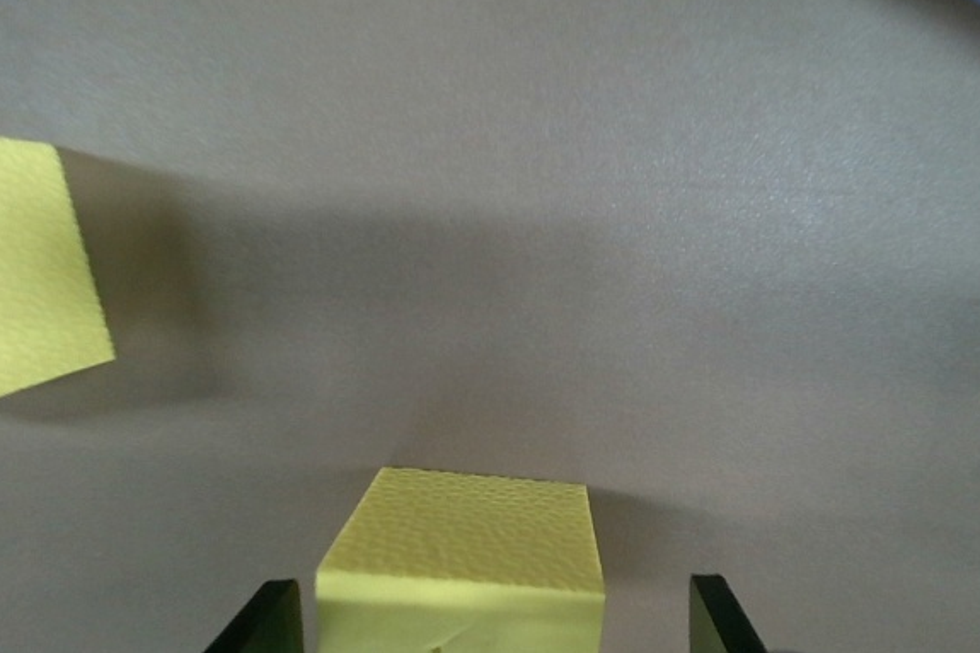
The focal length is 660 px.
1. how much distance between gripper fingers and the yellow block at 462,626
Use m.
0.037 m
